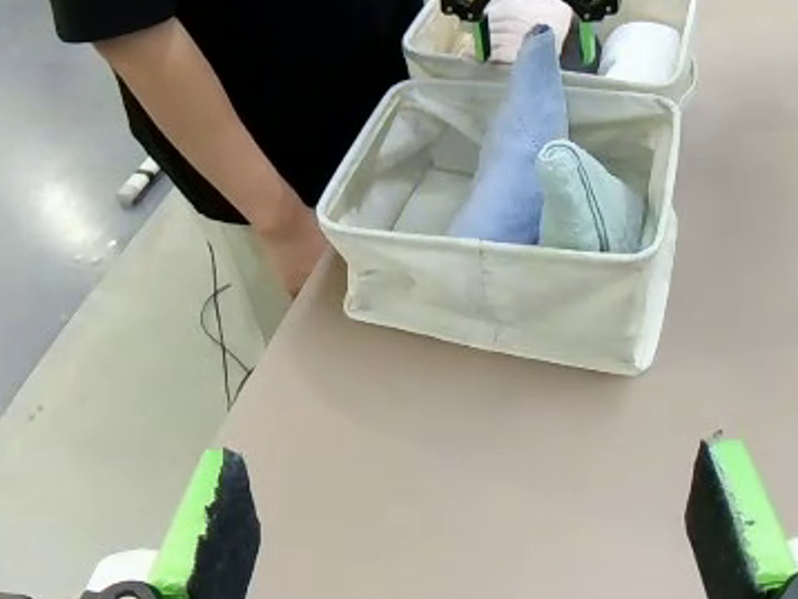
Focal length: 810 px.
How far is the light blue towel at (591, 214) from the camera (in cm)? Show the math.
Actual size ~ 6.9 cm
Opposite edges: (591, 156), (591, 250)
Apparent size = 250 - 156 = 94 px
Distance = focal length * actual size / apparent size = 810 * 6.9 / 94 = 59.5 cm
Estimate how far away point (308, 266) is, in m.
0.871
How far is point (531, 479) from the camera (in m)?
0.604
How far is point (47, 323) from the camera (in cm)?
192.4
